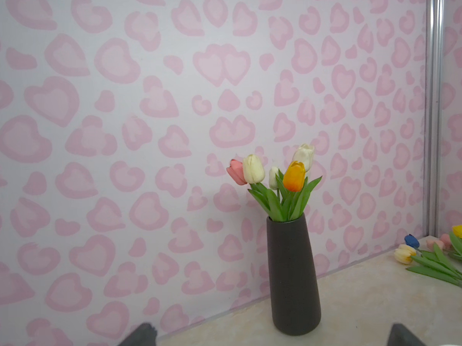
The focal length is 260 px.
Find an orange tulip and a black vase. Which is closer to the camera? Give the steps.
Orange tulip: at (295, 174), depth ≈ 37.8 cm
Black vase: at (292, 274), depth ≈ 46.0 cm
Depths: 37.8 < 46.0
Answer: orange tulip
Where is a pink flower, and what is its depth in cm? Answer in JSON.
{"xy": [236, 166], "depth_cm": 44.1}
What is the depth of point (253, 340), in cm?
49.1
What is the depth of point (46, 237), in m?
0.454
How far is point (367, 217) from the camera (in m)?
0.740
